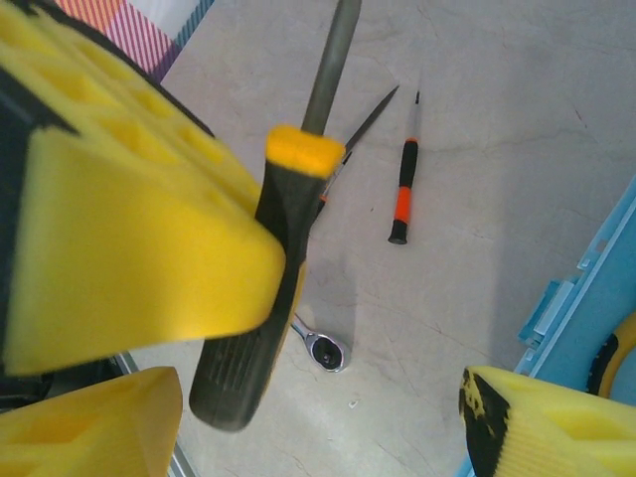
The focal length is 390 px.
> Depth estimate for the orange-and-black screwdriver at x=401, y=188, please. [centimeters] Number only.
33.4
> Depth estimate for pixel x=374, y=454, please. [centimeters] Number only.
29.9
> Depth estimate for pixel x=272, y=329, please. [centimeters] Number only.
7.3
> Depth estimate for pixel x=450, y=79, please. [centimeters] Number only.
34.9
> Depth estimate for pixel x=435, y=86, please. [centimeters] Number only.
35.5
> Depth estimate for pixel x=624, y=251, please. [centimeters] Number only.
25.1
